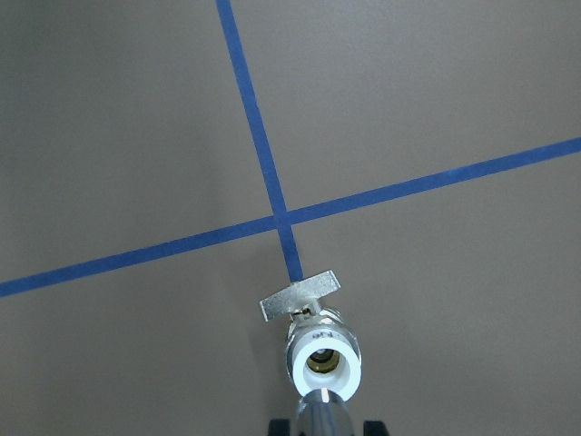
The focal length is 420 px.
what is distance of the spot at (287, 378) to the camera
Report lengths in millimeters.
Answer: About 300 millimeters.
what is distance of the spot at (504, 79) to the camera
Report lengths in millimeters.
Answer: About 299 millimeters.
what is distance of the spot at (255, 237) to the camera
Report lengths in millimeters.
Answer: About 300 millimeters.
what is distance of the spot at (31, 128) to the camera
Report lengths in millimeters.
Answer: About 301 millimeters.
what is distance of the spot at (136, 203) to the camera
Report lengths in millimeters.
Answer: About 300 millimeters.
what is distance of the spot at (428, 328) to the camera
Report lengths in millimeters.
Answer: About 299 millimeters.
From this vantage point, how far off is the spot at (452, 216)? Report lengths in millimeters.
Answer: Somewhere near 299 millimeters.
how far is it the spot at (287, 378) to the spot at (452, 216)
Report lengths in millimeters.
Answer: Somewhere around 165 millimeters.
